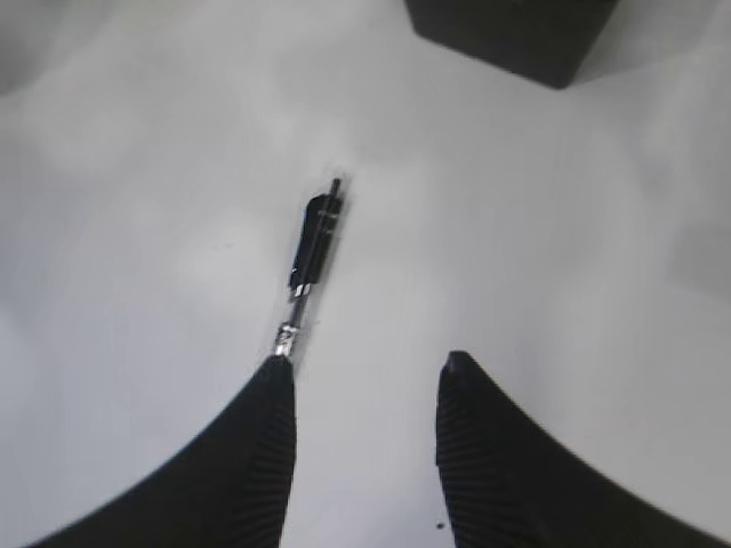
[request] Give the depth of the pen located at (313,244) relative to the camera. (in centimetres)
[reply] Approximately 26.2 cm.
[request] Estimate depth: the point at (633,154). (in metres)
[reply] Approximately 0.241 m.
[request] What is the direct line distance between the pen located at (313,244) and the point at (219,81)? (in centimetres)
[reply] Approximately 9.7 cm.
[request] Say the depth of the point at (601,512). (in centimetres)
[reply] Approximately 6.5 cm.
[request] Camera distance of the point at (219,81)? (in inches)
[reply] Approximately 11.0 in.
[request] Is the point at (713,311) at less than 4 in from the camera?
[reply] No.
